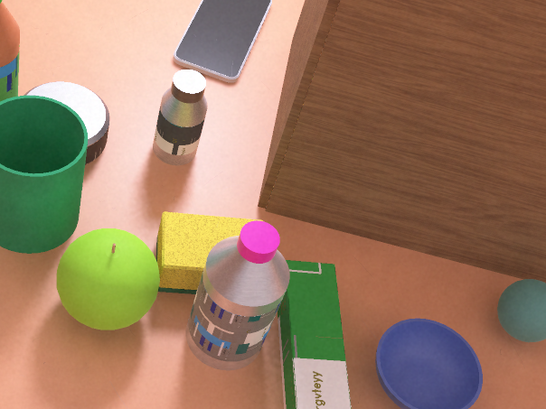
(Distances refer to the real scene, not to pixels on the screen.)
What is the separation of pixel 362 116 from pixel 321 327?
0.583ft

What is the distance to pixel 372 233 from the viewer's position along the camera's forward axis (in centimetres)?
93.5

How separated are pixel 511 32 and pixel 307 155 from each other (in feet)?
0.70

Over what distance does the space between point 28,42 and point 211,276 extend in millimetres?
389

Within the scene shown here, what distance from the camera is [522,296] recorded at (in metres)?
0.87

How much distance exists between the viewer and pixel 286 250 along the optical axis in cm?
91.1

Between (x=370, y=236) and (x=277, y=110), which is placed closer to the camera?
(x=370, y=236)

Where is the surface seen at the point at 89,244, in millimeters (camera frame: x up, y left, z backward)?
(-31, 144, -778)

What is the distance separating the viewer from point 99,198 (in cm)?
90.0

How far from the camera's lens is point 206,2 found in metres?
1.09

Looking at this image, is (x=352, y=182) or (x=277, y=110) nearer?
(x=352, y=182)

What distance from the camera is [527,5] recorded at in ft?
2.35

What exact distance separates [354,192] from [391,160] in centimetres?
5.5

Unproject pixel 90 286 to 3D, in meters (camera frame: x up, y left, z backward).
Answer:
(-0.064, 0.141, -0.763)

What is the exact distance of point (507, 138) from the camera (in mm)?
819

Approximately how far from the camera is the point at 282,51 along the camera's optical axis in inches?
42.43

